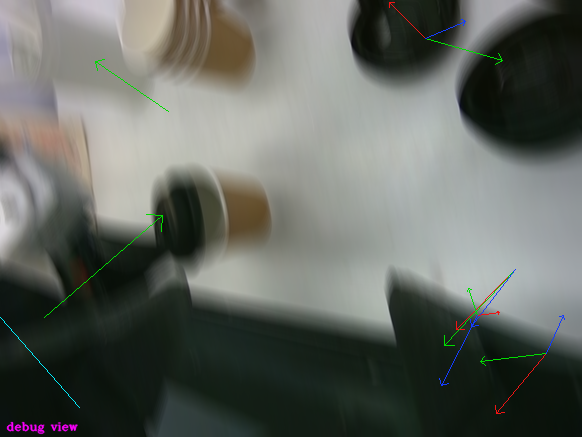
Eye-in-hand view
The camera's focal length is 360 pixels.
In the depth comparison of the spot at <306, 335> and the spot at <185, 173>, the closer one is the spot at <306, 335>.
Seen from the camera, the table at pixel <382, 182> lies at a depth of 332 mm.
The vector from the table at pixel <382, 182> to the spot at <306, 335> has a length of 188 mm.
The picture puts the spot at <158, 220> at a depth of 356 mm.
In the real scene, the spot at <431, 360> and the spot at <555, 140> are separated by 190 mm, point to point.
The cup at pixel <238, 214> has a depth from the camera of 352 mm.
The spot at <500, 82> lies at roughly 239 mm from the camera.
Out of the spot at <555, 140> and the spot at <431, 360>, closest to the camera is the spot at <431, 360>.
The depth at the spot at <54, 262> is 203 mm.
